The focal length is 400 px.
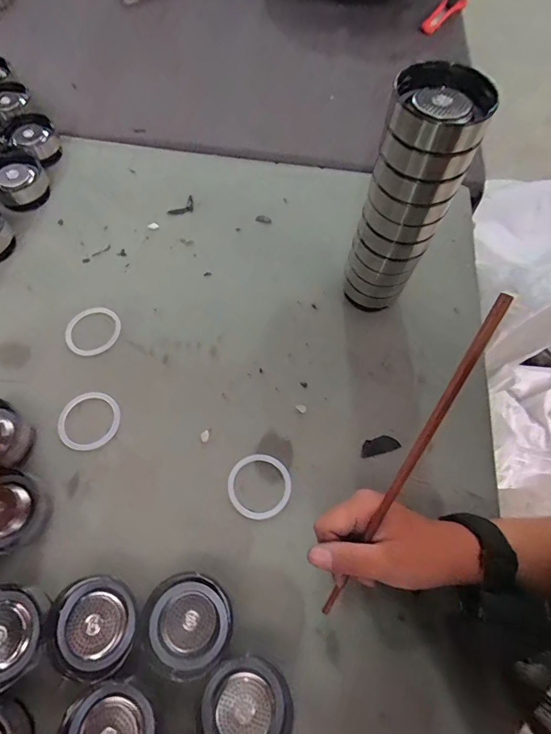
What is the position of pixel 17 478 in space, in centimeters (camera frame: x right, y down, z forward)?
(-21.4, 9.2, 33.4)

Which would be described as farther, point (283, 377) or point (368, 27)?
point (368, 27)

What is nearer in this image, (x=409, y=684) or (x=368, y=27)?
(x=409, y=684)

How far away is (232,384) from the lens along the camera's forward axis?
1.314 feet

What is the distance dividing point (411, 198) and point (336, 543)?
0.813ft

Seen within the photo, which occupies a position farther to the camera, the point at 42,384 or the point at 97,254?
the point at 97,254

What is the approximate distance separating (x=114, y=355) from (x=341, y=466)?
0.248 meters

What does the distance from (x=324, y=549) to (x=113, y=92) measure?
65.6 centimetres

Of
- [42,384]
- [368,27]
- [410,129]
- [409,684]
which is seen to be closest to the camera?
[410,129]

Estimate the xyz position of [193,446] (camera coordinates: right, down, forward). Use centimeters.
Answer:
(-7.6, 7.4, 37.2)

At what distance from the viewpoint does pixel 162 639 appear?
0.291m

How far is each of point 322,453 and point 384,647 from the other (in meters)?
0.154

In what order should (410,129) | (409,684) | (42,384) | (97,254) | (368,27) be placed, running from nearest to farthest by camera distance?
(410,129) < (409,684) < (42,384) < (97,254) < (368,27)

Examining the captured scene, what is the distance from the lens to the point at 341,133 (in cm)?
72.2

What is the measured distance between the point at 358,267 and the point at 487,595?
0.281 metres

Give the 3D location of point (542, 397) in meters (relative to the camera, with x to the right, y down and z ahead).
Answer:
(0.495, 0.056, 0.747)

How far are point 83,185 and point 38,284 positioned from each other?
0.489ft

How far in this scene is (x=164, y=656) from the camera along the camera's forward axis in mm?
286

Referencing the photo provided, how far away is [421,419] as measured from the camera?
1.265 ft

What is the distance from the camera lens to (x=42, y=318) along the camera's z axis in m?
0.424

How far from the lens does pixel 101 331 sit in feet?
1.369

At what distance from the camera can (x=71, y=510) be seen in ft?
1.125

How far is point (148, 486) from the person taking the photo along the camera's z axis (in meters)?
0.355
